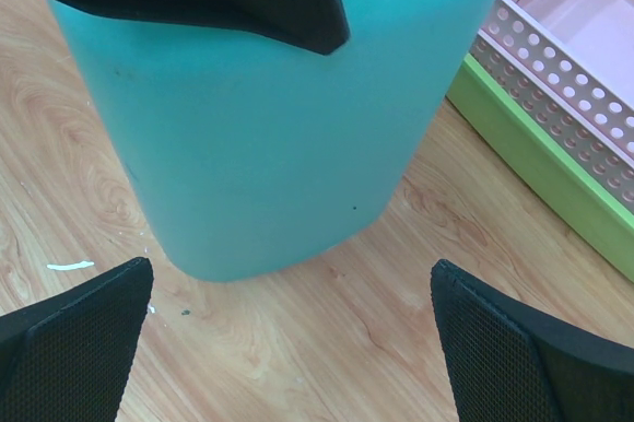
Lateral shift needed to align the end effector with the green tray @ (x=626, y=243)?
About 9.6 inches right, I think.
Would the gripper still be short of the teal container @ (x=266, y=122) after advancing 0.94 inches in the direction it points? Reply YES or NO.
YES
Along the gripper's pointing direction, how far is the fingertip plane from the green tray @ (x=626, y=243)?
Estimated 4.9 inches.
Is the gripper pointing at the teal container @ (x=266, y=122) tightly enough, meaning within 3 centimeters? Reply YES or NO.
YES
